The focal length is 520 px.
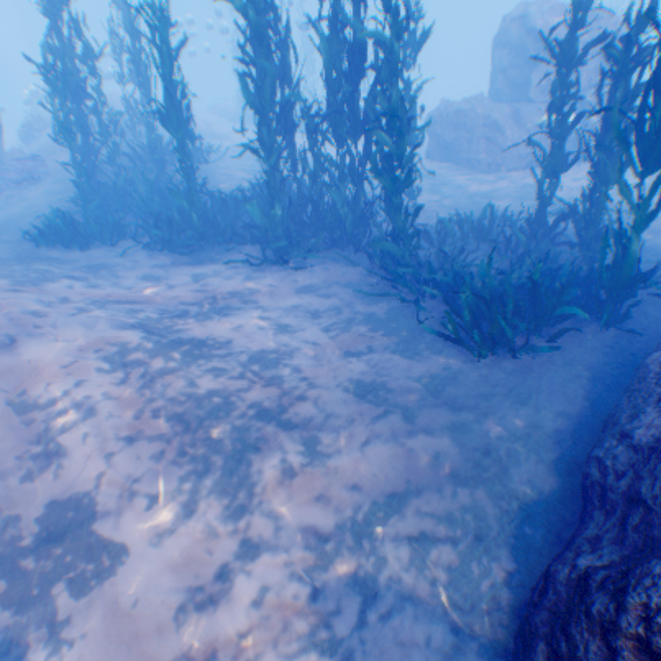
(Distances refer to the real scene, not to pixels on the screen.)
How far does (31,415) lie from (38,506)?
110cm

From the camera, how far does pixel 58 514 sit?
5184 mm

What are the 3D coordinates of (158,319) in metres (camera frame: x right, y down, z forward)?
(-2.50, -0.13, 7.81)

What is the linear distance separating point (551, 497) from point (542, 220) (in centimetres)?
630

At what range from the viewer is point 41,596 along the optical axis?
4.67 m

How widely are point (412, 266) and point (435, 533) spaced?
5.04 metres

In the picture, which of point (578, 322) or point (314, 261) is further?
point (314, 261)

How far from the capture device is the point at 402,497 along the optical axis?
205 inches

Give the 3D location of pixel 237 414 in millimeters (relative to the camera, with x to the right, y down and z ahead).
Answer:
(-1065, 987, 6014)

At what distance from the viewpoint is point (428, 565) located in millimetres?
4736

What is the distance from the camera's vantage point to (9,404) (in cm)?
592

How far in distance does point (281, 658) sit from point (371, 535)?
1.34 meters

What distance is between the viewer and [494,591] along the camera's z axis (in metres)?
4.57

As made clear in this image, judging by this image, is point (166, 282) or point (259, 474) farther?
point (166, 282)

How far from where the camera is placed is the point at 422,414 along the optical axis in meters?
6.10

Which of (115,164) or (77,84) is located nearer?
(77,84)

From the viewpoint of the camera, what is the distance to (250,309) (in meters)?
8.57

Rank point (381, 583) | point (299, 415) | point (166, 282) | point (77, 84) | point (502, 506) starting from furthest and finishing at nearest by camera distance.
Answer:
point (77, 84)
point (166, 282)
point (299, 415)
point (502, 506)
point (381, 583)

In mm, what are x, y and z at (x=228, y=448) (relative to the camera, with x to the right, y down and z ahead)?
(-1094, 1303, 5640)

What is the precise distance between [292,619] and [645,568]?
2.84 meters

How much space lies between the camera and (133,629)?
439 centimetres

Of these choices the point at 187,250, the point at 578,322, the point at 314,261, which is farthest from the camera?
the point at 187,250

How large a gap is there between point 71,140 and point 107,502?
1010 cm
